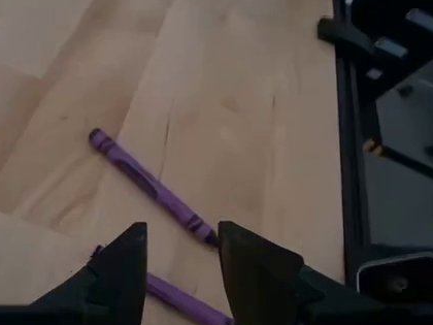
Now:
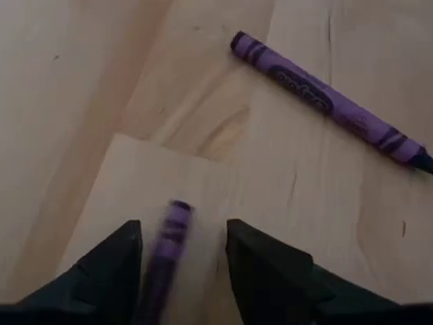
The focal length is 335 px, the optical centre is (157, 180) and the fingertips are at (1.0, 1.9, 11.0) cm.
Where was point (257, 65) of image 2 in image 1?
[107, 156]
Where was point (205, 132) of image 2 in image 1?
[59, 208]
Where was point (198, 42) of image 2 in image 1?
[64, 130]
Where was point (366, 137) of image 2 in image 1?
[179, 220]
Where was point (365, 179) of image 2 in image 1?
[176, 251]
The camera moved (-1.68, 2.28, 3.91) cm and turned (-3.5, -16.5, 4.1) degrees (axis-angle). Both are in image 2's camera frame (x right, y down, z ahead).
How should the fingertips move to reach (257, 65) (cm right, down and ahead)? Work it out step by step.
Match in image 1: (107, 156)
Lens distortion: small
Without the rotation = (107, 156) rotated by (3.5, 16.5, -4.1) degrees = (202, 135)
Shift in y = 135 - 65 = 70 px
Pixels from centre = 135 - 180 = -45 px
Depth = (focal length * move down - pixels from centre * move ahead) / shift = (335 * 2.28 - (-45) * 3.91) / 70 = (763.8 - (-175.95)) / 70 = 939.75 / 70 = 13.4 cm
Right of the camera = (x - centre x) * depth / focal length = (257 - 157) * 13.4 / 335 = 4.0 cm
Down from the camera = (y - centre y) * depth / focal length = (65 - 180) * 13.4 / 335 = -4.6 cm
From the fingertips = (right, down, depth) - fingertips = (4.0, -4.6, 13.4) - (1.0, 1.9, 11.0) = (3.0, -6.5, 2.4) cm
If I closed now, would that point be between the fingertips? no
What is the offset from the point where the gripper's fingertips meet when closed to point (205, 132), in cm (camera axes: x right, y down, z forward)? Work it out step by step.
Match in image 1: (59, 208)
Lens distortion: small
Without the rotation = (59, 208) rotated by (3.5, 16.5, -4.1) degrees = (160, 190)
Shift in y = 190 - 132 = 58 px
Pixels from centre = 190 - 180 = 10 px
Depth = (focal length * move down - pixels from centre * move ahead) / shift = (335 * 2.28 - 10 * 3.91) / 58 = (763.8 - 39.1) / 58 = 724.7 / 58 = 12.5 cm
Right of the camera = (x - centre x) * depth / focal length = (205 - 157) * 12.5 / 335 = 1.8 cm
Down from the camera = (y - centre y) * depth / focal length = (132 - 180) * 12.5 / 335 = -1.8 cm
From the fingertips = (right, down, depth) - fingertips = (1.8, -1.8, 12.5) - (1.0, 1.9, 11.0) = (0.8, -3.7, 1.5) cm
If I closed now, would that point be between the fingertips? no
